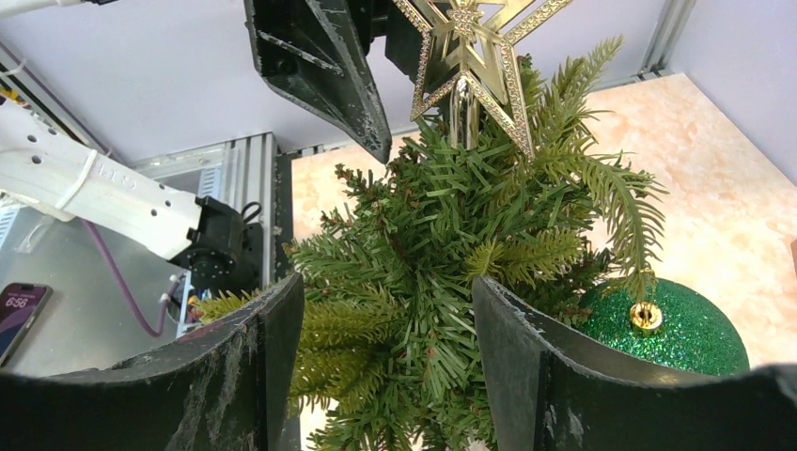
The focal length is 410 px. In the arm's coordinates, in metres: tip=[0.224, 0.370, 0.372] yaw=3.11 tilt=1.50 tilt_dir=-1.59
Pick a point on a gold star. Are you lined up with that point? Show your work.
Gold star: at (491, 74)
Where the gripper would land if it went straight down: (403, 345)
Offset right in the picture: about 0.040 m
Offset up in the picture: about 0.045 m
Picture right, in the arm's axes = (cos(yaw), sin(yaw)) = (cos(3.11), sin(3.11)) = (-1.000, 0.032)
Picture up, in the arm's axes = (-sin(yaw), cos(yaw)) = (-0.032, -1.000)
Move = offset right * picture right + offset up * picture up = 0.040 * (-1.000, 0.032) + 0.045 * (-0.032, -1.000) = (-0.041, -0.044) m
Target = tip + move = (0.224, 0.370) + (-0.041, -0.044) = (0.183, 0.326) m
Length of the move = sqrt((-0.041)^2 + (-0.044)^2) = 0.060 m
Lined up (within 0.02 m)? 0.060 >= 0.02, so no
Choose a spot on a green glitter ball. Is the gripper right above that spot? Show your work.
Green glitter ball: at (695, 345)
Where the gripper would land if it went straight down: (403, 345)
Offset right in the picture: about 0.121 m
Offset up in the picture: about -0.014 m
Picture right, in the arm's axes = (cos(yaw), sin(yaw)) = (cos(3.11), sin(3.11)) = (-1.000, 0.032)
Picture up, in the arm's axes = (-sin(yaw), cos(yaw)) = (-0.032, -1.000)
Move = offset right * picture right + offset up * picture up = 0.121 * (-1.000, 0.032) + (-0.014) * (-0.032, -1.000) = (-0.121, 0.018) m
Target = tip + move = (0.224, 0.370) + (-0.121, 0.018) = (0.103, 0.388) m
Length of the move = sqrt((-0.121)^2 + 0.018^2) = 0.122 m
Lined up (within 0.02 m)? 0.122 >= 0.02, so no
